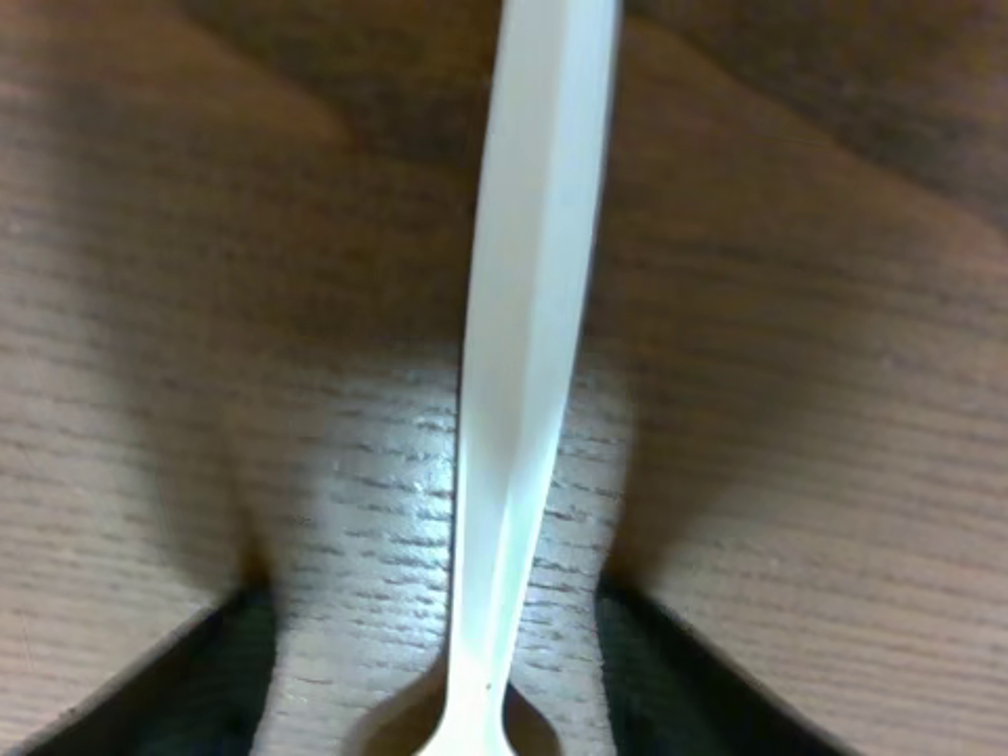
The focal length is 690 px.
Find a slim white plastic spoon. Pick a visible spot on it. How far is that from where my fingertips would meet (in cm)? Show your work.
Where the fingertips would meet: at (422, 620), depth ~ 9.5 cm
Slim white plastic spoon: at (557, 34), depth ~ 5.8 cm
Forward = object depth - fingertip depth = 5.8 - 9.5 = -3.7 cm
Right of the fingertips ~ 1.2 cm
Down from the fingertips ~ -6.3 cm
Distance = sqrt(forward**2 + right**2 + down**2) = sqrt((-3.7)**2 + 1.2**2 + (-6.3)**2) = 7.4 cm
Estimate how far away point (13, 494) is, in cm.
8.5
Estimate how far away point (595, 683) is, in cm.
10.2
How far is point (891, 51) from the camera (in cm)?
6.0
